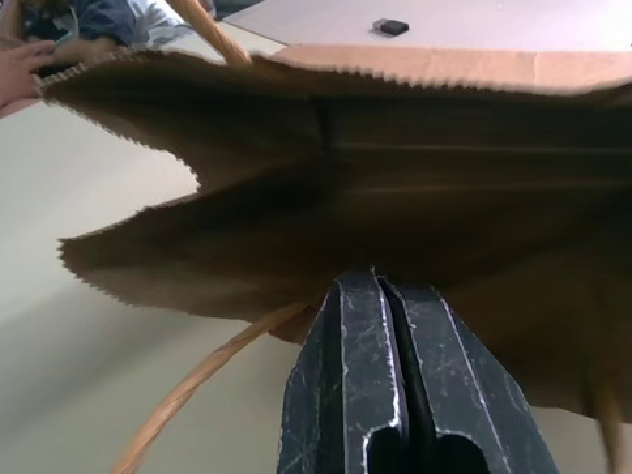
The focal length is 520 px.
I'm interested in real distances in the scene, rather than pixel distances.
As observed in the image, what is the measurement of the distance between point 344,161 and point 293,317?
4.8 centimetres

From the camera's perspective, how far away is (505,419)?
2.36 inches

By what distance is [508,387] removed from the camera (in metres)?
0.064

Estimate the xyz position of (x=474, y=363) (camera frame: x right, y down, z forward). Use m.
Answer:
(0.021, 0.016, 0.066)

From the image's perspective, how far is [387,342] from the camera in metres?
0.069

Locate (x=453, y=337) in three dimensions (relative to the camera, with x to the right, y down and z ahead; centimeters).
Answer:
(1.9, 1.4, 6.9)

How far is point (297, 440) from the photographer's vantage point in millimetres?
61

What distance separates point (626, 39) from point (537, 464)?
0.323m

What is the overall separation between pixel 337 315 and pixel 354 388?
0.015m

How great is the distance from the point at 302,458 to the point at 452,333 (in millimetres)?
26

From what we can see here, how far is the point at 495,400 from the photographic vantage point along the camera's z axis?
0.062 metres

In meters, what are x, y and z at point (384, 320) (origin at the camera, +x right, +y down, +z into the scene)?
(0.010, 0.012, 0.073)

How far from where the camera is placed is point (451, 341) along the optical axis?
6.9cm

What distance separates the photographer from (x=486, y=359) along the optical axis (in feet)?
0.219

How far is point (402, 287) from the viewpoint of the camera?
0.272ft

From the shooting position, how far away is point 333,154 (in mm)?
109
